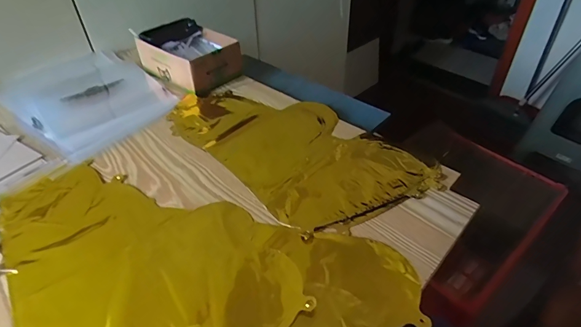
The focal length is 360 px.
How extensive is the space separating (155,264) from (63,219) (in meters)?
0.15

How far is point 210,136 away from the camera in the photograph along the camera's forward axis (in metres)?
0.60

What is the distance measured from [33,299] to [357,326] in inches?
12.94

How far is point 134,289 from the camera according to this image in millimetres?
388

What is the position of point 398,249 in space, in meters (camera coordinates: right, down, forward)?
(0.125, 0.099, 0.415)

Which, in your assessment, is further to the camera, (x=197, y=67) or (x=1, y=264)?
(x=197, y=67)

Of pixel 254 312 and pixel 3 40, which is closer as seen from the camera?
pixel 254 312

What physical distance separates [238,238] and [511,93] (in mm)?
2596

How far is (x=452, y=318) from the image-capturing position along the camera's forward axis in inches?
24.02

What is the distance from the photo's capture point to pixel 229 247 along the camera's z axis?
0.42 meters

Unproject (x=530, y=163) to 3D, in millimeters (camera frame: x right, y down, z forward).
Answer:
(1314, -2, 1929)

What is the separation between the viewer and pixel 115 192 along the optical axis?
498 millimetres

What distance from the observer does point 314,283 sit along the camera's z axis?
1.255ft

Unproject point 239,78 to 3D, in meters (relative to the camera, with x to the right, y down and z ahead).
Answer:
(-0.104, -0.173, 0.742)

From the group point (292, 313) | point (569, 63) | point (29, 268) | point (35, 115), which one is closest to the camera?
point (292, 313)

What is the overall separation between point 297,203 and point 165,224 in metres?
0.17

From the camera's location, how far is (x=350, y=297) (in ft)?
1.21

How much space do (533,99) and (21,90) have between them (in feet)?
8.81

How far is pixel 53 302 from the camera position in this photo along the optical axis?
379 mm

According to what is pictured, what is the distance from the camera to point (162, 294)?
15.05 inches

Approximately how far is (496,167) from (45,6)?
1168mm

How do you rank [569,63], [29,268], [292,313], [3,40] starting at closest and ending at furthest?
[292,313] < [29,268] < [3,40] < [569,63]

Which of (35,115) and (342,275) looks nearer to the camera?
(342,275)
